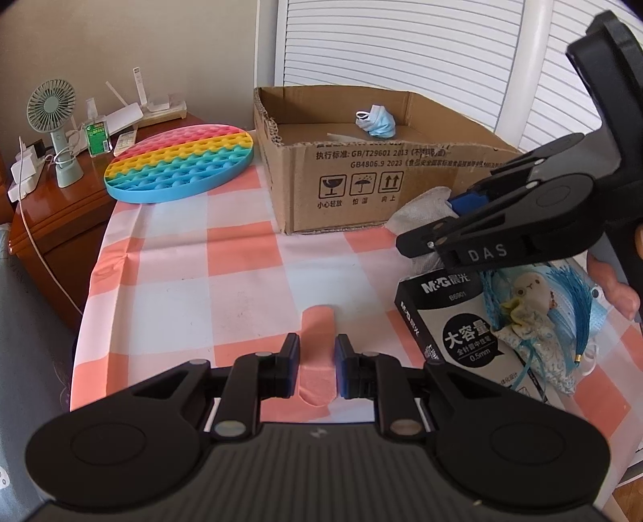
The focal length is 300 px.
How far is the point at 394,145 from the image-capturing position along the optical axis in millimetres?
200

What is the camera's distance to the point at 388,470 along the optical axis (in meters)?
0.047

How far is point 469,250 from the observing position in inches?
4.86

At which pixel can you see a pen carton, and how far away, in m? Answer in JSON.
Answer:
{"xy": [454, 321], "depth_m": 0.164}

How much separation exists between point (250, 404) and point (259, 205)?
226 millimetres

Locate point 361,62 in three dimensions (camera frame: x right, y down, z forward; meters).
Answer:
(0.107, -0.508, 0.602)

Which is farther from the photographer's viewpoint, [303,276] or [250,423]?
[303,276]

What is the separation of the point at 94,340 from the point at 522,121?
622mm

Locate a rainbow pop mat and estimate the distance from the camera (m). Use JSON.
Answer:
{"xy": [181, 160], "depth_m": 0.309}

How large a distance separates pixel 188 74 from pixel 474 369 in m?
0.955

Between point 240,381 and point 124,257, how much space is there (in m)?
0.186

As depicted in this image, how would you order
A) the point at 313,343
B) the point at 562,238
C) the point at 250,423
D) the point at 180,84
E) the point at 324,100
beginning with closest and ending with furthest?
the point at 250,423 < the point at 562,238 < the point at 313,343 < the point at 324,100 < the point at 180,84

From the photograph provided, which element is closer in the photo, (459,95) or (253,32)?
(459,95)

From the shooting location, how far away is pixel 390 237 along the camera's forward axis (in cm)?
24.9

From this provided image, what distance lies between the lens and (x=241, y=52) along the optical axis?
0.742 metres

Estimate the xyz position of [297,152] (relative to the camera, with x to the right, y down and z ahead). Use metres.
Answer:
(-0.014, -0.077, 0.186)

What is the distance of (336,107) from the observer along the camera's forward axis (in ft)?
1.314

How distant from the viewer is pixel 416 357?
0.170 metres

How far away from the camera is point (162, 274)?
0.201m

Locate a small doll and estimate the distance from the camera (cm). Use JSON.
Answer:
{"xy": [527, 309], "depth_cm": 13.9}

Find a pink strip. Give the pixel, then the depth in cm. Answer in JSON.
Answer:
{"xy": [319, 321], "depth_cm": 17.8}
